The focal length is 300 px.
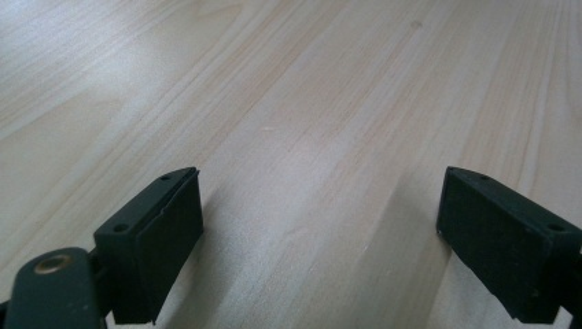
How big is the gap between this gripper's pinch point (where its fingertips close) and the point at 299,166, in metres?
0.01

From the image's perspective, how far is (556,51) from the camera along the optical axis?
0.15 metres

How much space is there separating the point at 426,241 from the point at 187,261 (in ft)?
0.27

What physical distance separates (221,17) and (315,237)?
0.418 feet

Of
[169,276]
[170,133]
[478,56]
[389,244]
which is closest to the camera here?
[169,276]

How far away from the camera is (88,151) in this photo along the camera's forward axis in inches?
4.68

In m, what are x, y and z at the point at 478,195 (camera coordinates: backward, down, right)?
(-0.074, 0.008, 0.047)

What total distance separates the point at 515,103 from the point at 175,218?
0.15m

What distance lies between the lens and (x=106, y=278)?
6.1 centimetres

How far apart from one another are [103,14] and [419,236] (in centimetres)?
18.9

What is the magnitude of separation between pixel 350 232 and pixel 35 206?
0.12 metres

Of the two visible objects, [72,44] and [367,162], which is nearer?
[367,162]

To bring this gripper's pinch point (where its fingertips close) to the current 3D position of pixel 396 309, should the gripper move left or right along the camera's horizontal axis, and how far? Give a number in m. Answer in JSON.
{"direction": "right", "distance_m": 0.023}

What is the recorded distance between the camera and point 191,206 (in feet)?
0.27

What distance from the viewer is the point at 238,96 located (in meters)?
0.13

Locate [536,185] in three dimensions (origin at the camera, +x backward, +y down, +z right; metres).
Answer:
(-0.113, 0.008, 0.094)

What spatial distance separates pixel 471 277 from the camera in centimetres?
9.7

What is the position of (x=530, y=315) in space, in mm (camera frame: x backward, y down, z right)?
(-64, 33, 51)

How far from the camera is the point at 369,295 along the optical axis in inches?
3.73

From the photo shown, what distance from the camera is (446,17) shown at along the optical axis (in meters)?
0.16

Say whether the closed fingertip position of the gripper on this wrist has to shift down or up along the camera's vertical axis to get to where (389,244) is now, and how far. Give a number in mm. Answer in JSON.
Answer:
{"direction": "down", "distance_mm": 20}

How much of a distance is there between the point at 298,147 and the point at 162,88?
69 mm

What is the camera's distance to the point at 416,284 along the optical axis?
96 mm

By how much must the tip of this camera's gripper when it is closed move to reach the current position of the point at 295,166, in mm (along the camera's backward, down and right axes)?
(-3, -7, -8)

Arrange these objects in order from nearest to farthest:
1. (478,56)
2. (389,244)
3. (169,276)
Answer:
(169,276) → (389,244) → (478,56)

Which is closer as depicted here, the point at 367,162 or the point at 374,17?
the point at 367,162

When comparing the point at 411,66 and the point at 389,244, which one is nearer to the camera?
the point at 389,244
